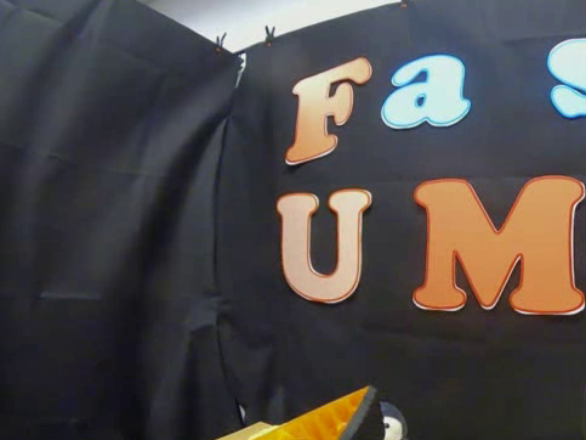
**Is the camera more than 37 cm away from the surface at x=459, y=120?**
Yes.

